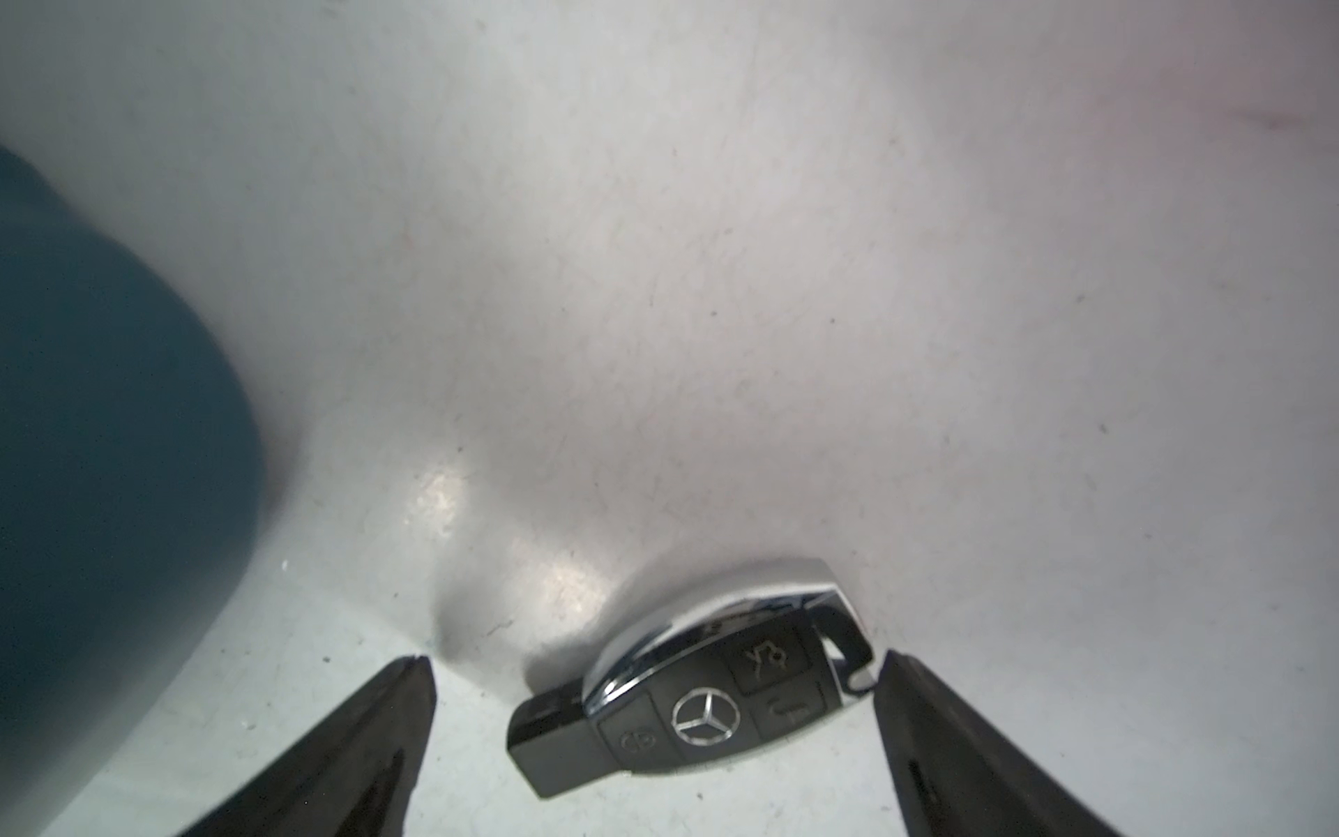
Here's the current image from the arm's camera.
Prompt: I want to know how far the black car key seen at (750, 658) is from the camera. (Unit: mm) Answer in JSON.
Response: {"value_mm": 90}

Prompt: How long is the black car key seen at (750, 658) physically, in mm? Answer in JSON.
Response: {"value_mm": 75}

